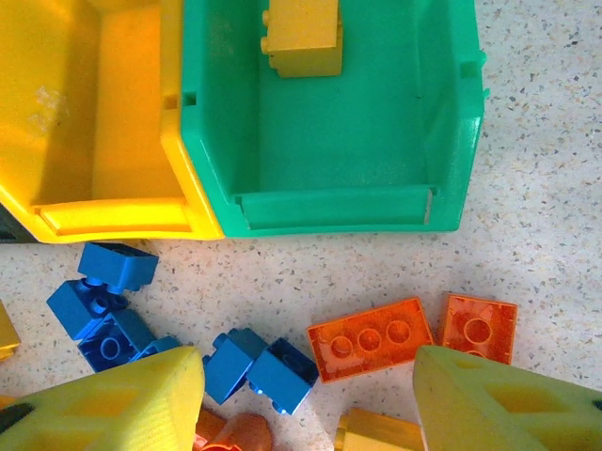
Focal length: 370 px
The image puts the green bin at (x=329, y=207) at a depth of 18.0 cm.
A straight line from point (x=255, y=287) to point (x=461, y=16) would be 17.2 cm long.
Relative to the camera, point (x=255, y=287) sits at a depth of 22.7 cm.
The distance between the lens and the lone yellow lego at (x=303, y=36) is 19.7 cm.
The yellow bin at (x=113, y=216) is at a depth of 20.5 cm.
